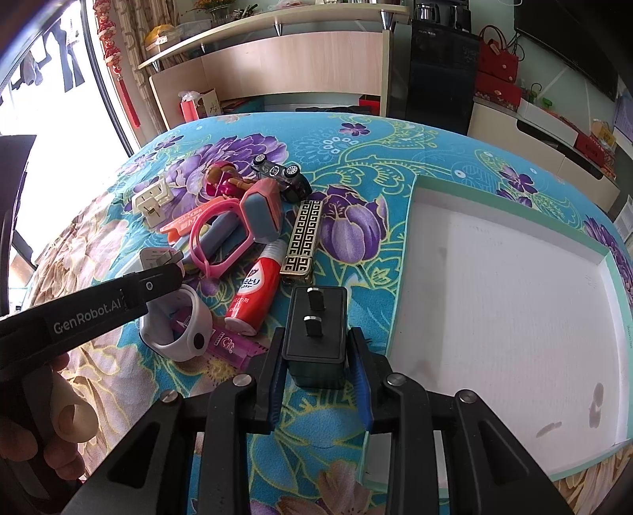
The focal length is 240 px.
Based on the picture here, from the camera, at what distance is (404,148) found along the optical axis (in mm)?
265

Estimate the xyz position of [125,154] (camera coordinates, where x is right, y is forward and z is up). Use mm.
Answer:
(-1284, 1118, 799)

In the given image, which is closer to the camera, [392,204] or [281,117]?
[392,204]

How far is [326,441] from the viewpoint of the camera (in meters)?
0.109

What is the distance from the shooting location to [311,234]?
0.181m

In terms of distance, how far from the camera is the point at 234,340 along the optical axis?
13.9 centimetres

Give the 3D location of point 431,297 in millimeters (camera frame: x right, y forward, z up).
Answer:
(80, 154, -17)

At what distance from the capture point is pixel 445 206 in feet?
0.661

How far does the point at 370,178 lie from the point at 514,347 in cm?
20.8

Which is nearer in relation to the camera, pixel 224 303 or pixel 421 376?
pixel 421 376

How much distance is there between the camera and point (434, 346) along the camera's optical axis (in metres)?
0.134

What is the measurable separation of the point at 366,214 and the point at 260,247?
0.318 feet

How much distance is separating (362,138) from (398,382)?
0.302 metres

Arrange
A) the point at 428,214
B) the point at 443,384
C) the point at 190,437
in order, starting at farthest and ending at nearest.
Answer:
the point at 428,214
the point at 443,384
the point at 190,437

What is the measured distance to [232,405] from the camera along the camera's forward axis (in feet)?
0.210

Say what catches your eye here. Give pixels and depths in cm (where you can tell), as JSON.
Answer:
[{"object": "black adapter", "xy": [317, 333], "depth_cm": 9.8}, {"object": "tray", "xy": [404, 254]}]

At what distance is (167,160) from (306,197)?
0.279 m

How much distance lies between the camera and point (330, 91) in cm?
111.4
